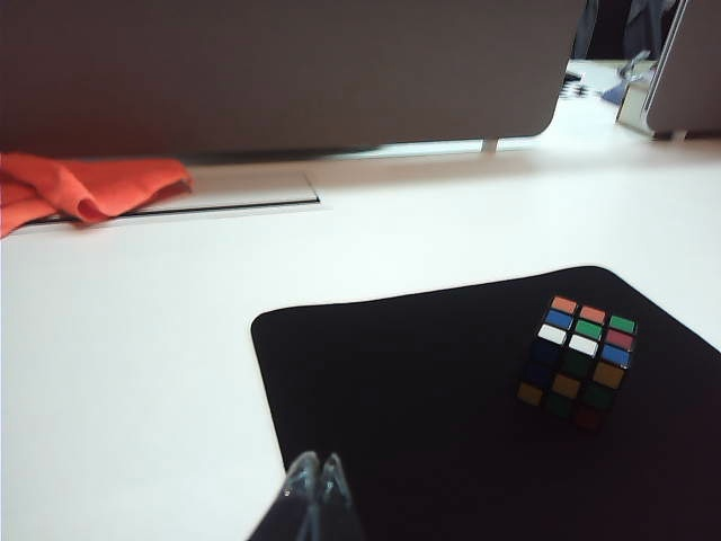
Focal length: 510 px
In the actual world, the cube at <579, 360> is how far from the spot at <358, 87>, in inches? I get 19.4 in.
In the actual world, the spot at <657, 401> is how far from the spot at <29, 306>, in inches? I get 19.1 in.
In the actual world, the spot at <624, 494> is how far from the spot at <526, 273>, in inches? I get 9.7 in.
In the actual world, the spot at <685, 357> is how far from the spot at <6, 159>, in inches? I get 27.4 in.
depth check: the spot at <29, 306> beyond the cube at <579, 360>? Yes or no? yes
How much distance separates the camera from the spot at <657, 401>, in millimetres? The camera is 368 mm from the spot at <657, 401>.
